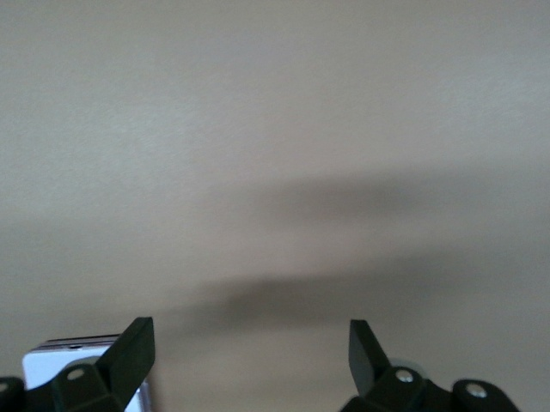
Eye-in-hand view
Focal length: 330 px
in gripper frame, up/down to the phone, in mm? Positive means down.
42

How deep is the phone relative to the fingertips, in the gripper's pointing direction, in mm?
46

Check whether the phone lies right of the TCP. True or false?
false

